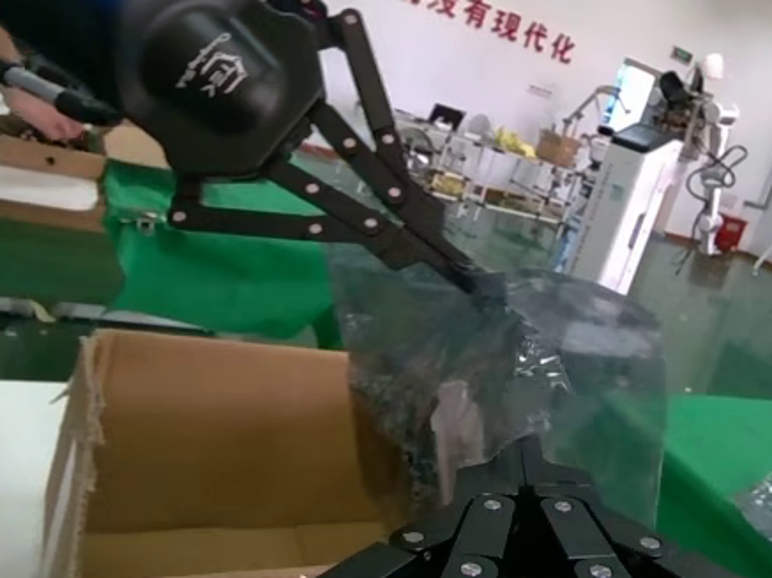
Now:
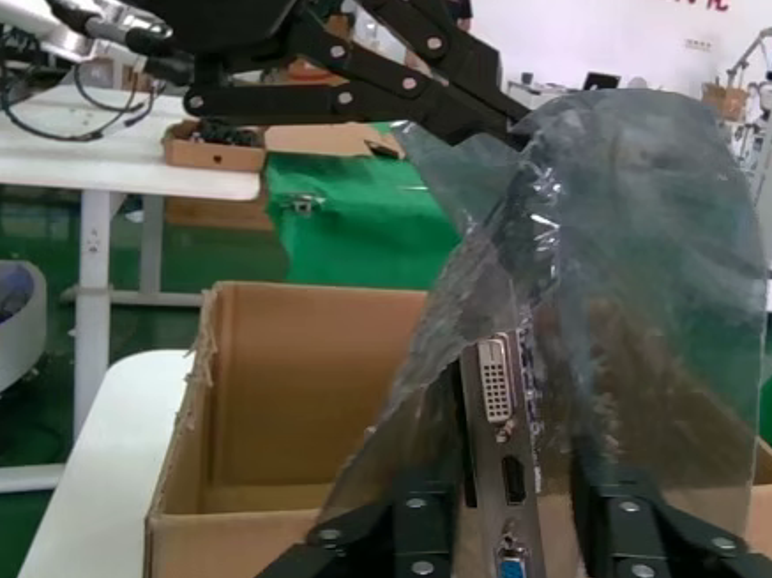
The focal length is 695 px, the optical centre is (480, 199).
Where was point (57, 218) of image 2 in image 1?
out of view
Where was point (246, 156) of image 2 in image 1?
[83, 161]
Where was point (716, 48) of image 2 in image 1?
[555, 97]
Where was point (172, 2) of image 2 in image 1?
[167, 126]
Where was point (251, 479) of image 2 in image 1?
[104, 527]
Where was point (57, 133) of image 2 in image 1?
out of view
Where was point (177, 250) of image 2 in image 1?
out of view
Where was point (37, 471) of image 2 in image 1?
out of view
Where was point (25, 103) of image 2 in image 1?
out of view
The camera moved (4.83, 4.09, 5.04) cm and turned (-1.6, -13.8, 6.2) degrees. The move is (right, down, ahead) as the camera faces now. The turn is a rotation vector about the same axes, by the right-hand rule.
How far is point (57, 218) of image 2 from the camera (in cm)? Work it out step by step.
Same point in image 1: out of view, so can't triangulate
Depth ≈ 304.4 cm
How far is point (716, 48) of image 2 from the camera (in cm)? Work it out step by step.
Same point in image 1: (555, 97)
Lens distortion: small
With the camera's turn undone = (555, 97) rotated by (1.6, 13.8, -6.2) degrees = (719, 53)
Shift in y = 53 - 48 = 5 px, too small to triangulate
Depth ≈ 606.4 cm
